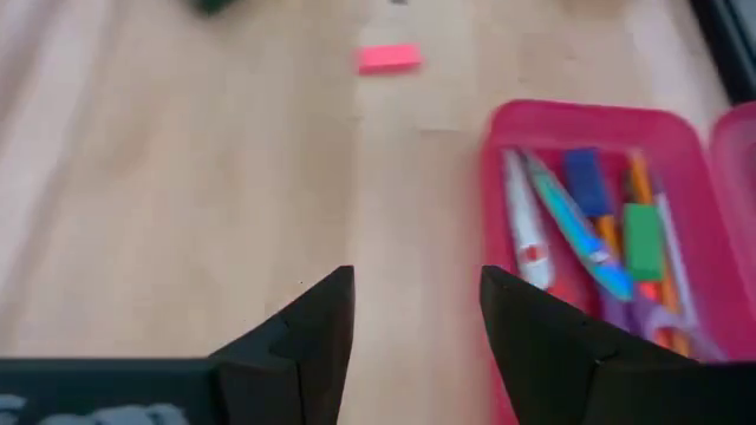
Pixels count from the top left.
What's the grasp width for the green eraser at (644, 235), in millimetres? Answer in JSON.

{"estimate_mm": 25}

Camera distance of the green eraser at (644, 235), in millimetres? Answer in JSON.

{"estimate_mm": 236}

